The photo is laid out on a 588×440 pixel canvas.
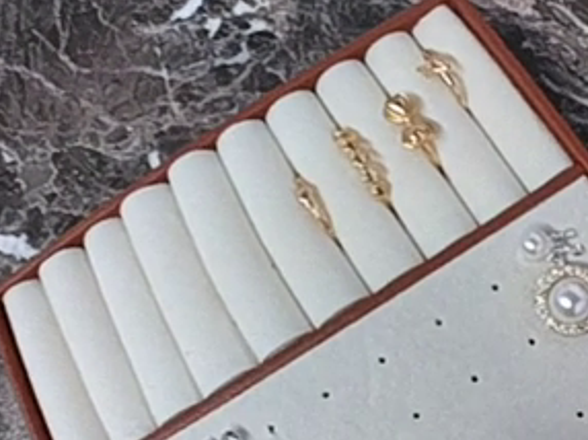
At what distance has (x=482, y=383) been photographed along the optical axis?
0.140 metres

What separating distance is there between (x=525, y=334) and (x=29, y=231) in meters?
0.157

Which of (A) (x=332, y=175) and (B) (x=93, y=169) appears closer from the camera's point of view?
(A) (x=332, y=175)

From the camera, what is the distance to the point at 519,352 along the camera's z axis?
140mm

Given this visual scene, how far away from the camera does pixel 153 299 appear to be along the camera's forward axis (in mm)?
172

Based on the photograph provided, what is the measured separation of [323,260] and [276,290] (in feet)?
0.043

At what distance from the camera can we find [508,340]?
0.142 m

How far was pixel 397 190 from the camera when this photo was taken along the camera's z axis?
161mm

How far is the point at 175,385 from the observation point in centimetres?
16.2

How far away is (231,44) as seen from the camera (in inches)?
8.54

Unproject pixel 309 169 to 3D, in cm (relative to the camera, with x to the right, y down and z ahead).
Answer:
(0.4, -1.2, 17.0)

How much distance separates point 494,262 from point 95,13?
170 millimetres

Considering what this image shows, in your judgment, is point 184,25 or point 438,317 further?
point 184,25

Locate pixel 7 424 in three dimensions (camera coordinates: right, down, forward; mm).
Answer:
(-90, 61, 201)

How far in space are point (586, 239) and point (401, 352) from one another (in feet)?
0.155

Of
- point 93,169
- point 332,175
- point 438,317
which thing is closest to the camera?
point 438,317

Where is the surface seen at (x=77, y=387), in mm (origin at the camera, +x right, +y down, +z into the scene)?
(-56, 42, 171)

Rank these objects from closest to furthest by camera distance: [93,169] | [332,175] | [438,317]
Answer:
[438,317] → [332,175] → [93,169]

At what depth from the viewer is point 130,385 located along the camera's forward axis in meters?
0.166

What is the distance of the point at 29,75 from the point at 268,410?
0.518 ft

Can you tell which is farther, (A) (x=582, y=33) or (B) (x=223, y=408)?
(A) (x=582, y=33)

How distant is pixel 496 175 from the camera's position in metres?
0.155
